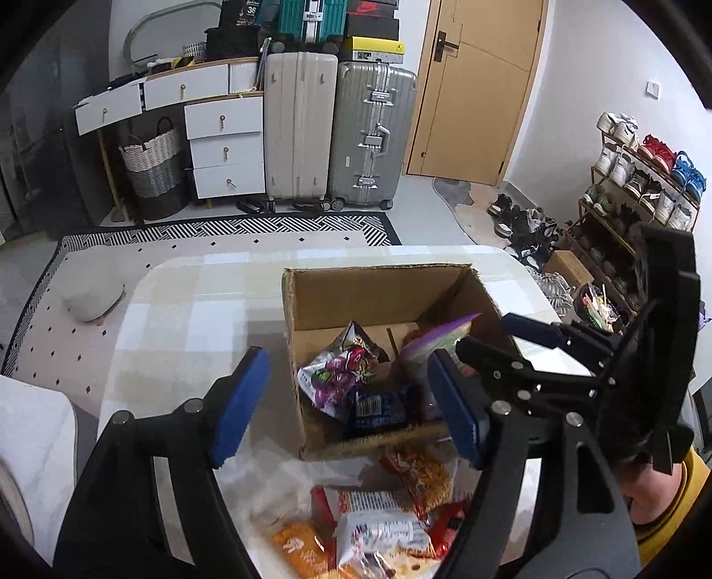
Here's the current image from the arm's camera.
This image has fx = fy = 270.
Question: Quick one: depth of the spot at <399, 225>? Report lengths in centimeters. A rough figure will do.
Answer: about 137cm

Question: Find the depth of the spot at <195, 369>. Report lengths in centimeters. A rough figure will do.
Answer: about 27cm

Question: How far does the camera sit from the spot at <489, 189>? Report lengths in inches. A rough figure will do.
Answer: about 80in

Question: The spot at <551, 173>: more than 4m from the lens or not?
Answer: no

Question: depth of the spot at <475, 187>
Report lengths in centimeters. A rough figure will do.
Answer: about 198cm

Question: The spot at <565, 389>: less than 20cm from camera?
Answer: yes

